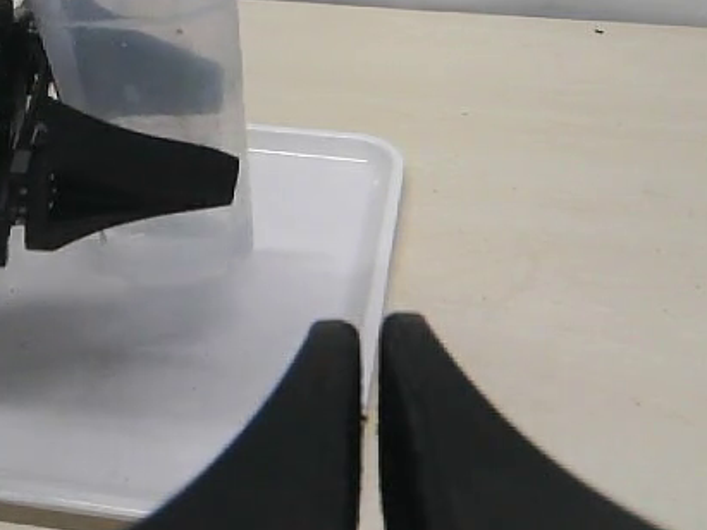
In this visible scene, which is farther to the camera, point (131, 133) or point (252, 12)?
point (252, 12)

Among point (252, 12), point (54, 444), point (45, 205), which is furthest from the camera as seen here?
point (252, 12)

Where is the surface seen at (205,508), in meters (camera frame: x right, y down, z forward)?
(-0.012, 0.019, 0.071)

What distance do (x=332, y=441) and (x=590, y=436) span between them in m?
0.288

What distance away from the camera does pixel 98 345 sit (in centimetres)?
38.3

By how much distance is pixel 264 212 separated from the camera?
459mm

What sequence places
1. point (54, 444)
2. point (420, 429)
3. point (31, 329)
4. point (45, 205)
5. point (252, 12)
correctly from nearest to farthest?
point (420, 429) < point (45, 205) < point (54, 444) < point (31, 329) < point (252, 12)

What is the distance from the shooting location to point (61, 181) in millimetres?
280

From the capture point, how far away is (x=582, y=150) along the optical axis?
516 mm

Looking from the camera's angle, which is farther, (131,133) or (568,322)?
(568,322)

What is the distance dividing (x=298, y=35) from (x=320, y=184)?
0.208 meters

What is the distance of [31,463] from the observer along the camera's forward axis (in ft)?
1.098

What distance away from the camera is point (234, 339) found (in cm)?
38.6

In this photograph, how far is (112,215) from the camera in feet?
0.960

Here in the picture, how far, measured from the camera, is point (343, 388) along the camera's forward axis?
0.095 meters

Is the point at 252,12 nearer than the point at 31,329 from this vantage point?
No

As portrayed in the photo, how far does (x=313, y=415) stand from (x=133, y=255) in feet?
1.146

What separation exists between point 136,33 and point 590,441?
234 mm

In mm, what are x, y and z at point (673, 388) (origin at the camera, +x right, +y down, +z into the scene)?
(135, 51, 371)

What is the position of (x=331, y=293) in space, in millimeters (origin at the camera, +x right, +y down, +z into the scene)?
(-11, 14, 411)

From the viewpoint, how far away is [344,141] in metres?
0.501

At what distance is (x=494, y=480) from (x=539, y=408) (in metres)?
0.295

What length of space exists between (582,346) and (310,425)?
321mm
